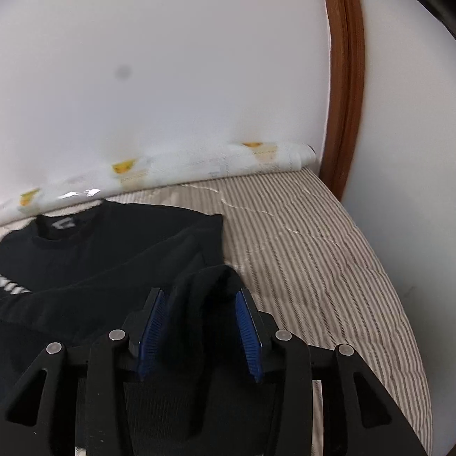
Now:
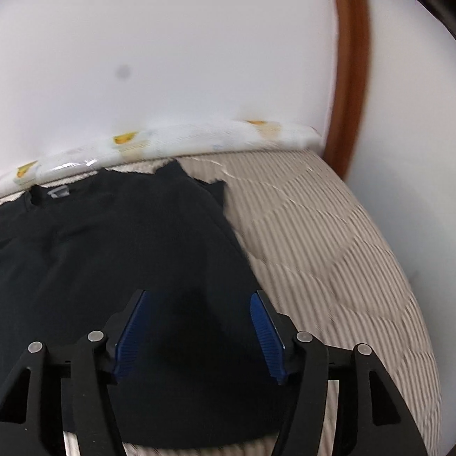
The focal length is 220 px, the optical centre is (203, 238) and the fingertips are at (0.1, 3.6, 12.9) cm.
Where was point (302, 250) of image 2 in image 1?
[296, 281]
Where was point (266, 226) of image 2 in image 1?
[262, 258]
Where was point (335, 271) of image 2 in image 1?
[327, 300]
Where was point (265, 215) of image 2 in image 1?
[261, 246]
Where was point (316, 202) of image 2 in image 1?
[311, 228]
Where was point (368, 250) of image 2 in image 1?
[361, 274]
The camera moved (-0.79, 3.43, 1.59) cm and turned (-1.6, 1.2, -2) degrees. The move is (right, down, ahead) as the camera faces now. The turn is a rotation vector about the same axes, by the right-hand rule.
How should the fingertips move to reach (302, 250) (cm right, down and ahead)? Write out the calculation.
In image 1: (296, 281)
Lens distortion: too large to triangulate
Depth ≈ 22.7 cm
Right of the camera ≈ 11.0 cm
Down from the camera ≈ 1.3 cm
Offset = (right, down, depth) − fingertips = (11.0, 1.3, 22.7) − (0.1, 3.6, 12.9) = (10.9, -2.3, 9.8) cm
If I closed now, would that point be between the fingertips? no
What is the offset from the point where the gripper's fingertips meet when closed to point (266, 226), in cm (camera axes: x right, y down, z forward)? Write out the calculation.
In image 1: (262, 258)
Lens distortion: small
Corrected for the turn = (262, 258) rotated by (1.6, -1.2, 2) degrees = (256, 254)
Shift in y = 254 − 226 = 28 px
Pixels from centre = 254 − 238 = 16 px
Depth = (focal length × move down − pixels from centre × move ahead) ÷ shift = (220 × 3.43 − 16 × 1.59) ÷ 28 = (754.6 − 25.44) ÷ 28 = 729.16 ÷ 28 = 26.0 cm
Right of the camera = (x − centre x) × depth ÷ focal length = (266 − 203) × 26.0 ÷ 220 = 7.4 cm
Down from the camera = (y − centre y) × depth ÷ focal length = (226 − 238) × 26.0 ÷ 220 = -1.4 cm
Offset = (right, down, depth) − fingertips = (7.4, -1.4, 26.0) − (0.1, 3.6, 12.9) = (7.3, -5.0, 13.1) cm
If I closed now, would that point be between the fingertips? no
